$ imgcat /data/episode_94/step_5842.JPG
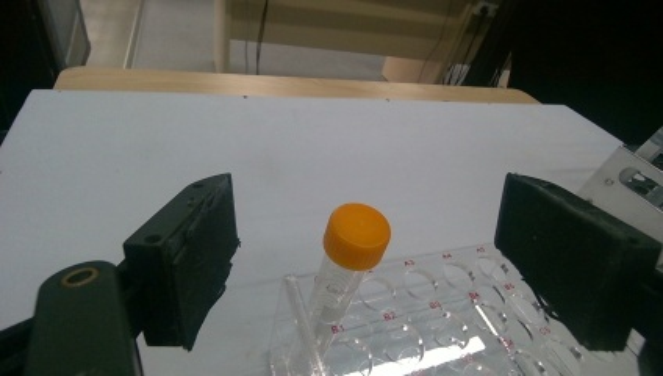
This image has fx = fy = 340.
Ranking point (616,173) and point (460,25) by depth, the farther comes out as point (460,25).
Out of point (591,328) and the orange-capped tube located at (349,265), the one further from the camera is the orange-capped tube located at (349,265).
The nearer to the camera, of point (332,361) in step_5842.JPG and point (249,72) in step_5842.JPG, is point (332,361) in step_5842.JPG.
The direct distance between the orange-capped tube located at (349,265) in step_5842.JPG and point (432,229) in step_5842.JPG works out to 21 centimetres.
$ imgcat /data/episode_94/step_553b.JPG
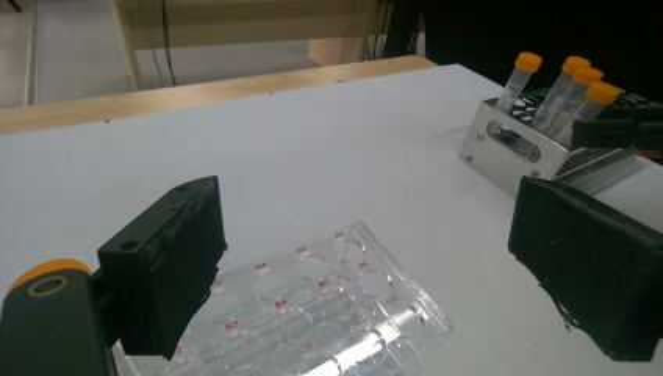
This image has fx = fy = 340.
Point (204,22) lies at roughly 142 centimetres from the camera.
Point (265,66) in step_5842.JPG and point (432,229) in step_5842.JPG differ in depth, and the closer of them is point (432,229) in step_5842.JPG.
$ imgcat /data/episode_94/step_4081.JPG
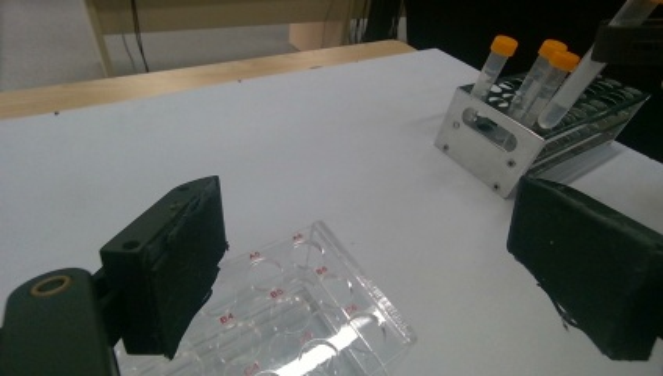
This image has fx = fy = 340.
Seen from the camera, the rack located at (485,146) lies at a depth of 34 centimetres.
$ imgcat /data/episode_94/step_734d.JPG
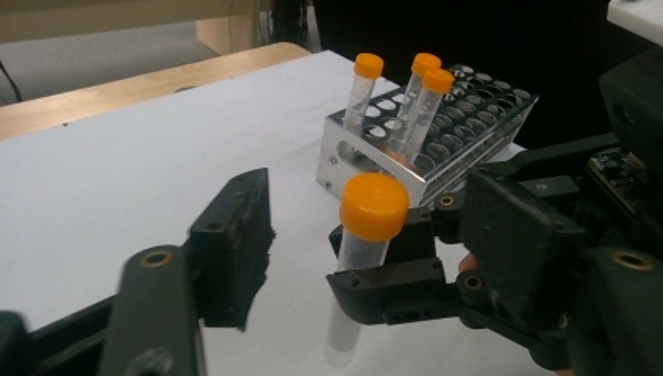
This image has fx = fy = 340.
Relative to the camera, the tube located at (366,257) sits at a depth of 12 centimetres.
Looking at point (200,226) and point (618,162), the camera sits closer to point (200,226).
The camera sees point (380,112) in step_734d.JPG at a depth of 30 centimetres.
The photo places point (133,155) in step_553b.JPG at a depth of 34 centimetres.
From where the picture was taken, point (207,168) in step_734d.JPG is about 32 centimetres away.
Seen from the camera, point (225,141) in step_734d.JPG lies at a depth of 36 centimetres.
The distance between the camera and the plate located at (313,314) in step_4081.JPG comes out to 15 centimetres.
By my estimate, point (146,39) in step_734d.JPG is 207 centimetres from the camera.
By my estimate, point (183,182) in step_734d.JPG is 31 centimetres from the camera.
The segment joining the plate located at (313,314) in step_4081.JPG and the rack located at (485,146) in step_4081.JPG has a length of 27 centimetres.
